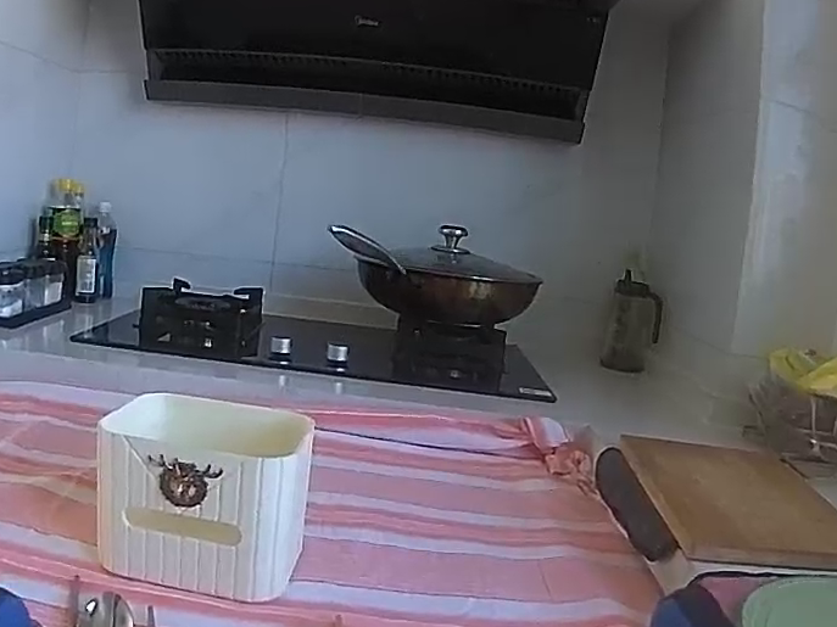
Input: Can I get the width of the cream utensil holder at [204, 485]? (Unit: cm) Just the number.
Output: 16.8
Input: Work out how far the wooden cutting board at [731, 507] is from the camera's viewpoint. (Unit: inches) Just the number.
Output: 25.8
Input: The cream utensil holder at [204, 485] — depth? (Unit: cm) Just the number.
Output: 55.6
